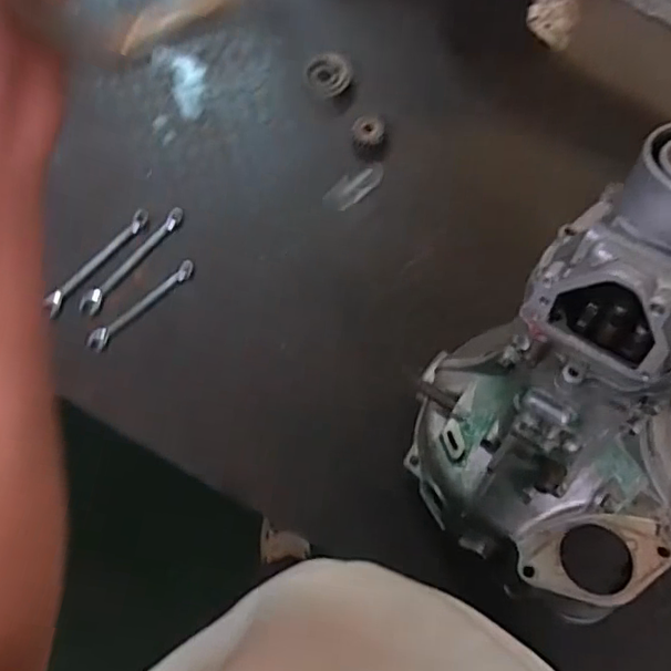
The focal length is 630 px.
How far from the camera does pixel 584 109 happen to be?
0.953 meters

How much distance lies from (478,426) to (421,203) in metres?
0.499

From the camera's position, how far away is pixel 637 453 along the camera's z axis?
1.870ft

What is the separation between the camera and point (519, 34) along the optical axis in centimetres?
92.8

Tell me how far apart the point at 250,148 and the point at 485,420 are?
49.0 centimetres

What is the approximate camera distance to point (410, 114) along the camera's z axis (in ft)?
3.196

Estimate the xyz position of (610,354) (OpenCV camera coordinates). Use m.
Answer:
(0.177, 0.012, 0.409)

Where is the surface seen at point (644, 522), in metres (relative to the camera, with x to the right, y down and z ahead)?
(0.286, 0.172, 0.585)

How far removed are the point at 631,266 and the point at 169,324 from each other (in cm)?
56.6

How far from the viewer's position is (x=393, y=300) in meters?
0.786

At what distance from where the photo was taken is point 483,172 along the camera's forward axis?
3.279ft

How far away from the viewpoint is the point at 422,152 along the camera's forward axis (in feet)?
3.261

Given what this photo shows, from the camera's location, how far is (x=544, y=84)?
0.951 m

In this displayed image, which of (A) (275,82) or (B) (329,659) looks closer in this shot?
(B) (329,659)

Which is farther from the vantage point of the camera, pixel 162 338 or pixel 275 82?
pixel 275 82

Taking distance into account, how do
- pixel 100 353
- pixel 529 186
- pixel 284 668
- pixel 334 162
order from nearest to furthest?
pixel 284 668 → pixel 100 353 → pixel 334 162 → pixel 529 186

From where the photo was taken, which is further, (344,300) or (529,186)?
(529,186)

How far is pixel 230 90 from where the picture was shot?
881 millimetres

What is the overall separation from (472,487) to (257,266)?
1.270 feet

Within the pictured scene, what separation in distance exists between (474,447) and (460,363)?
0.099m

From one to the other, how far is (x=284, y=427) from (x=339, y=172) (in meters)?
0.348

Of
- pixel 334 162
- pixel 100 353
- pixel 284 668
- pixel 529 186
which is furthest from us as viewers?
pixel 529 186

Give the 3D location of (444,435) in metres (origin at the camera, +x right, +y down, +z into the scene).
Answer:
(0.107, 0.098, 0.622)
